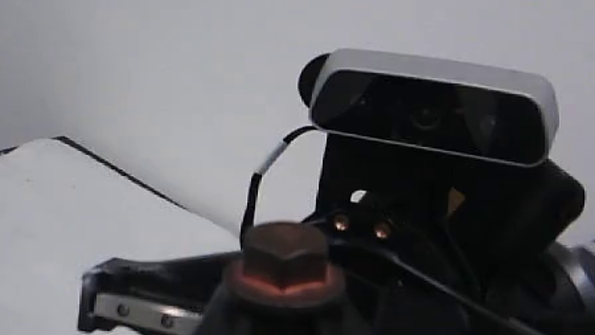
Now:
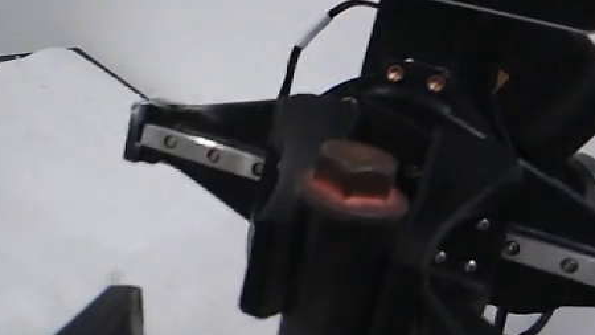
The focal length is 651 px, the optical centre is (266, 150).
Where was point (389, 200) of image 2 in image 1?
moved
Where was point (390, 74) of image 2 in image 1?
moved
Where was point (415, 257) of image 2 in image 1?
moved
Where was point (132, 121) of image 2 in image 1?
moved
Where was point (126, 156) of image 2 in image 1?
moved
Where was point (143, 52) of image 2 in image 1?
[125, 135]
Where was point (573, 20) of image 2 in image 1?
moved
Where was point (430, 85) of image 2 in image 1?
moved
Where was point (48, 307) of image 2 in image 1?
out of view
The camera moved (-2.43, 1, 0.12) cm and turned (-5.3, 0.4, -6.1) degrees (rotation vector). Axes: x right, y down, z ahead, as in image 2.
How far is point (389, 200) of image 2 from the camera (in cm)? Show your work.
Same point in image 1: it moved, so can't triangulate
Depth ≈ 12.4 cm
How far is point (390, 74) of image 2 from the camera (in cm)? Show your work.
Same point in image 1: it moved, so can't triangulate
Depth ≈ 19.7 cm
